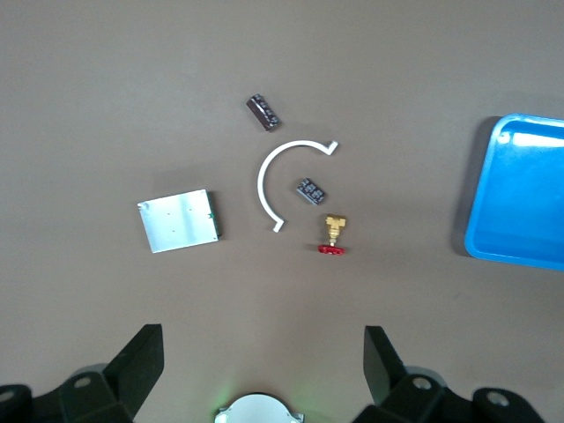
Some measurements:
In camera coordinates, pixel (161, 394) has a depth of 74.5 centimetres.
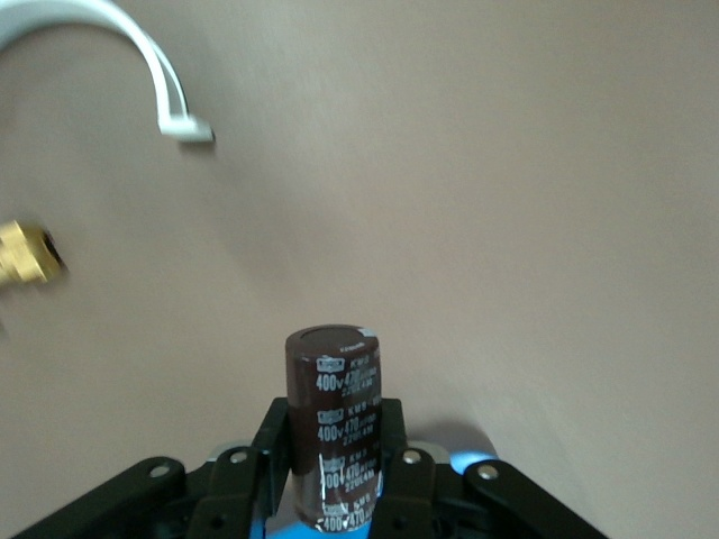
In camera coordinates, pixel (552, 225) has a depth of 30.3 centimetres.
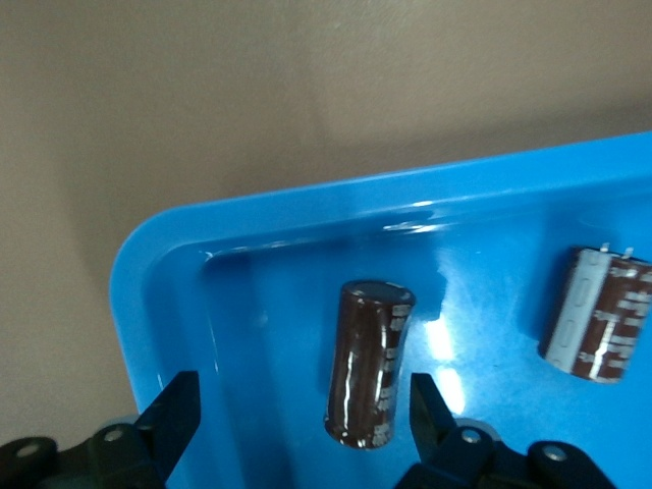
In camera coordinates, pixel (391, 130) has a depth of 15.9 centimetres.
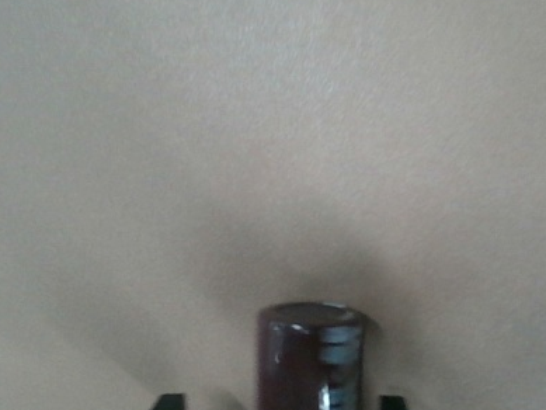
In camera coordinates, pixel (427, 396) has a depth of 15.9 centimetres.
